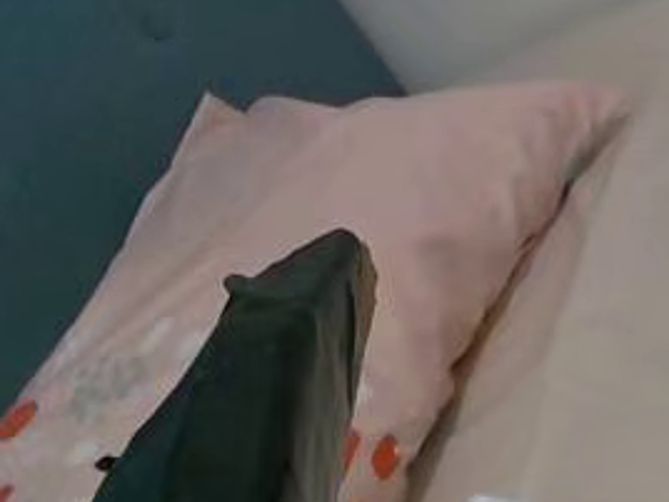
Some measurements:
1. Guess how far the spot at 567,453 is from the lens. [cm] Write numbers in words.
fifty-two centimetres
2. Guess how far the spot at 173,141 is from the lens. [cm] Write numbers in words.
ninety-three centimetres
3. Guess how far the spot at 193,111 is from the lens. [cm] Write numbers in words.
ninety-four centimetres
